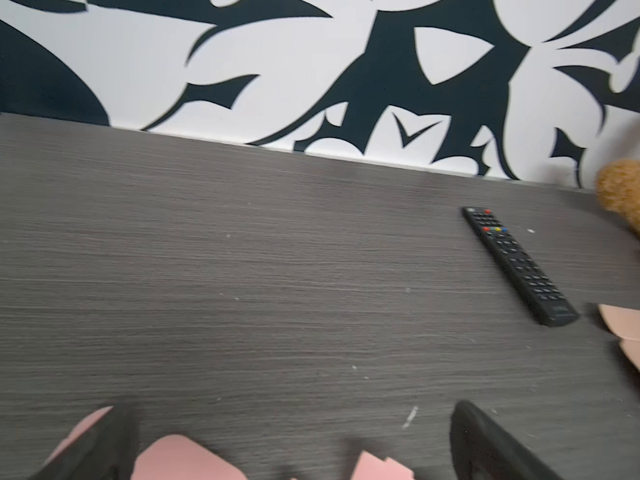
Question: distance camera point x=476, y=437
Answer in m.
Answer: 0.085 m

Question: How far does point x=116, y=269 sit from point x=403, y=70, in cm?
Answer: 43.0 cm

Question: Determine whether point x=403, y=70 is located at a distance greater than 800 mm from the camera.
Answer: no

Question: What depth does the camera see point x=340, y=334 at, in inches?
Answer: 12.2 in

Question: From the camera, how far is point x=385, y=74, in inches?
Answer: 18.2 in

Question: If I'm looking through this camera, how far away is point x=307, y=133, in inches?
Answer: 19.7 in

